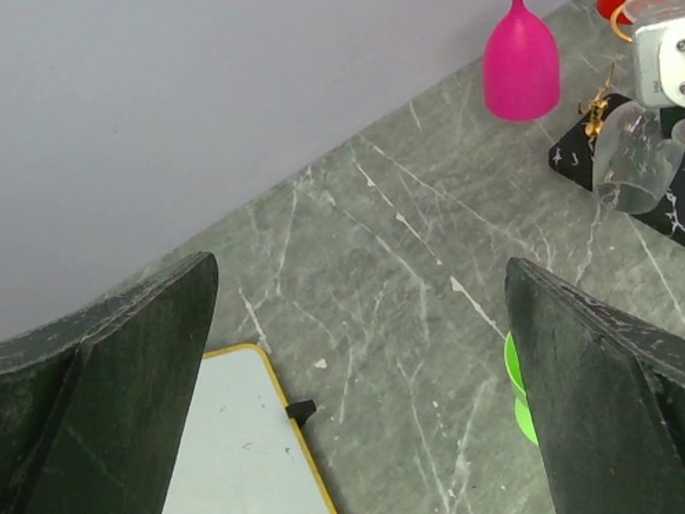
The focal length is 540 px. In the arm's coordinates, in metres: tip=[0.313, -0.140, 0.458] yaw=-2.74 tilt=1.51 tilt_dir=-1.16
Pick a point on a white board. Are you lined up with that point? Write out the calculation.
White board: at (245, 473)
Going straight down, the gripper lands at: (479, 502)
Error right in the image ≈ -0.210 m
Error up in the image ≈ 0.022 m
Image right, in the arm's axes = (cos(yaw), sin(yaw)) = (cos(-2.74), sin(-2.74)) = (-0.920, -0.391)
Image up, in the arm's axes = (-sin(yaw), cos(yaw)) = (0.391, -0.920)
Move = error right * image right + error up * image up = -0.210 * (-0.920, -0.391) + 0.022 * (0.391, -0.920) = (0.202, 0.062) m
Target = tip + move = (0.313, -0.140) + (0.202, 0.062) = (0.515, -0.078) m
Length of the move = sqrt(0.202^2 + 0.062^2) = 0.211 m
Lined up (within 0.02 m)? 0.211 >= 0.02, so no
